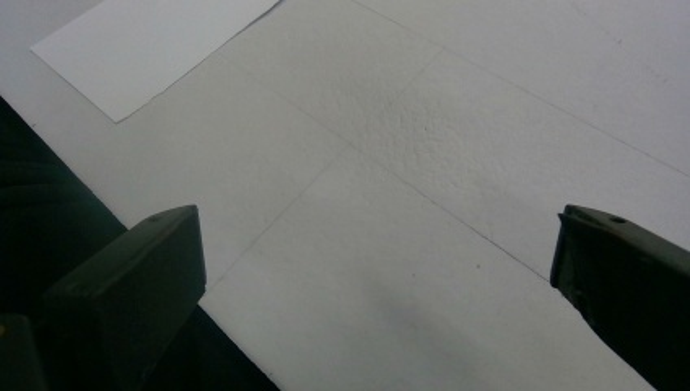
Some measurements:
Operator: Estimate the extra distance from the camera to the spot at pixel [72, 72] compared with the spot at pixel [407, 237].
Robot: 5.2 centimeters
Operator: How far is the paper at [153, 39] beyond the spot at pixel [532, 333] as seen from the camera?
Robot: 8.1 centimeters
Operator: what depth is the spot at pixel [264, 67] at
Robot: 21.7 centimeters
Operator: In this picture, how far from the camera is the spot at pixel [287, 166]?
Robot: 18.7 centimeters
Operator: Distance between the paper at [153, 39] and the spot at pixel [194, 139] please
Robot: 8.9 centimeters
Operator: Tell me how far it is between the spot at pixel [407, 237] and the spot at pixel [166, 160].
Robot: 13.5 centimeters
